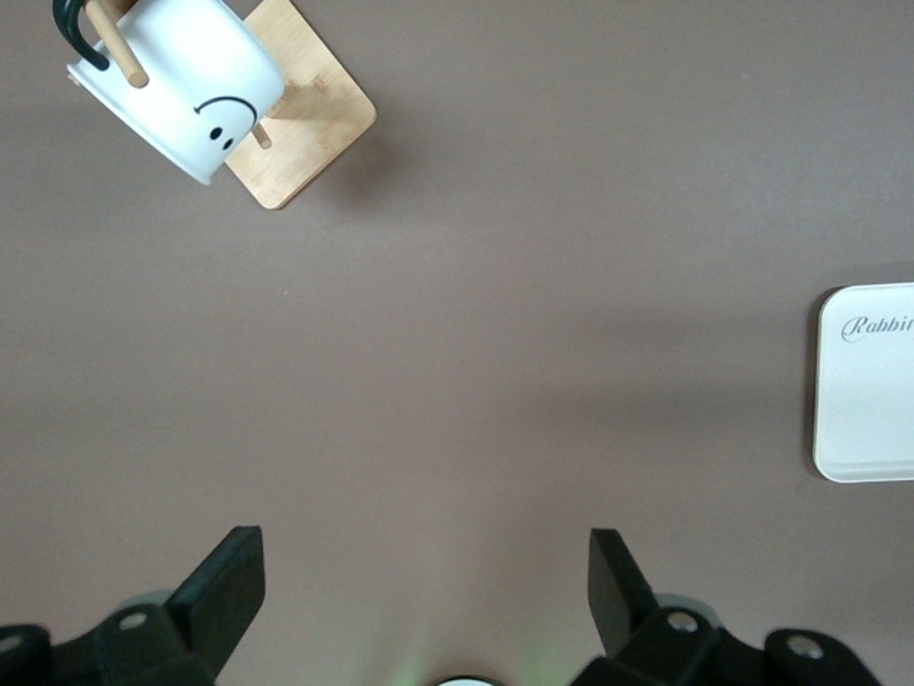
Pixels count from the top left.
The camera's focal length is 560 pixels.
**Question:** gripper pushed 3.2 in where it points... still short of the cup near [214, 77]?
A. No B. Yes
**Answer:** B

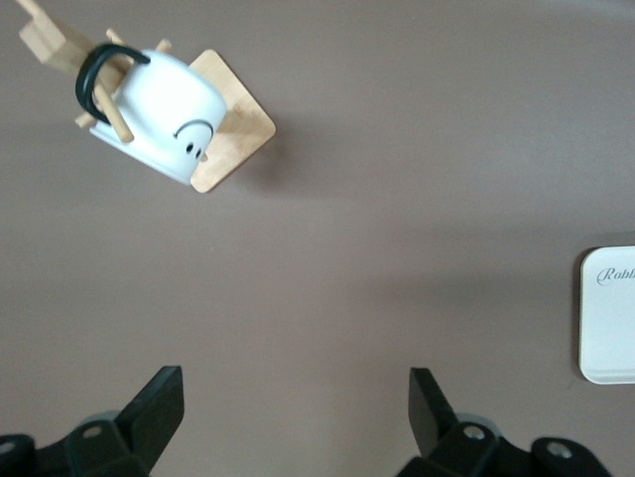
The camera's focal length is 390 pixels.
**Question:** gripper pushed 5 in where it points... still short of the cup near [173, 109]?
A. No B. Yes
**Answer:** B

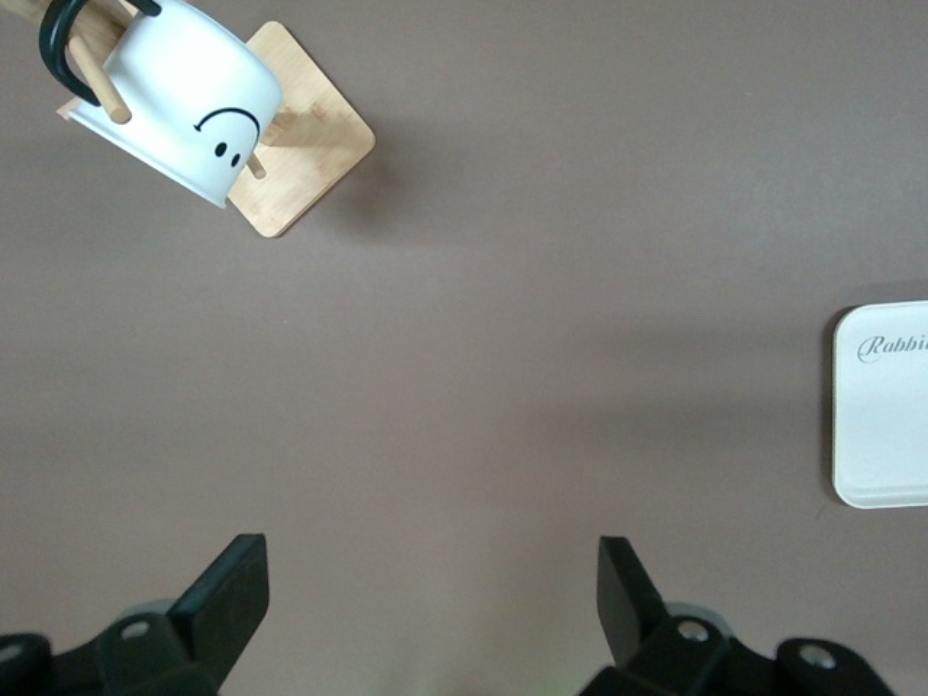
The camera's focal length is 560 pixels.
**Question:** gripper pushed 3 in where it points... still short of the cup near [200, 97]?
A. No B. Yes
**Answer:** B

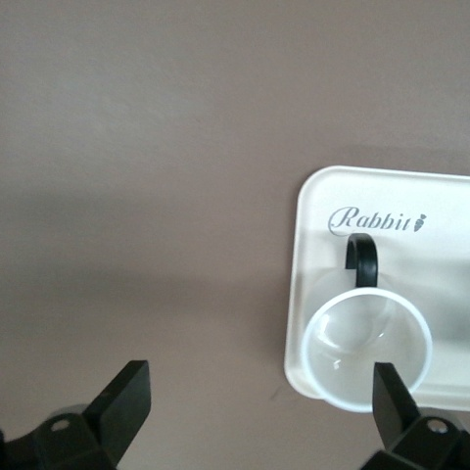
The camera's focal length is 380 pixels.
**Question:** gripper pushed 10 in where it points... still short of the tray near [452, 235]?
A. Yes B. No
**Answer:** B

